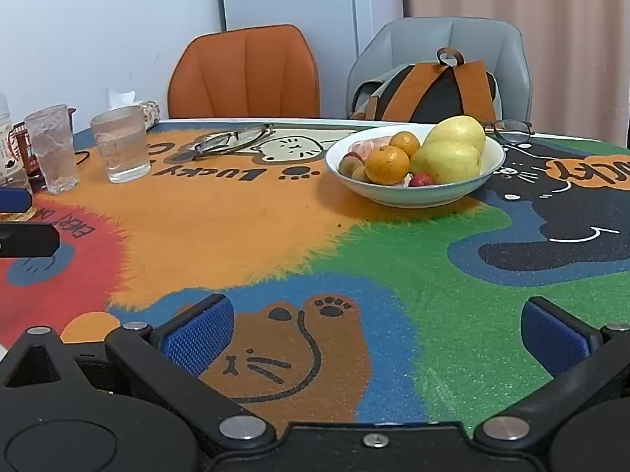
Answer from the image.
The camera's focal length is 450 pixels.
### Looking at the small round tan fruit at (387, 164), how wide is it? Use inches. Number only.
1.7

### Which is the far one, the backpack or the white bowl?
backpack

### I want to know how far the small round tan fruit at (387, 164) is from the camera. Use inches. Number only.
17.0

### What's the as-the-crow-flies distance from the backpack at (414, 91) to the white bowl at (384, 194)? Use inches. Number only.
23.9

